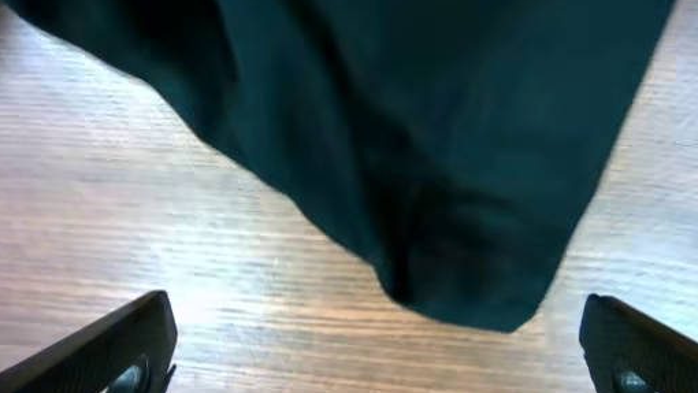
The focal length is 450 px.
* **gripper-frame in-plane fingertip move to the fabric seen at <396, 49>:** right: 0.2 cm, up: 4.5 cm
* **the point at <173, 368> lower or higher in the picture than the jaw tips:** lower
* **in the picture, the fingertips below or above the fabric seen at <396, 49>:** below
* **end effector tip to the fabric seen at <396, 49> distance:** 7.0 cm
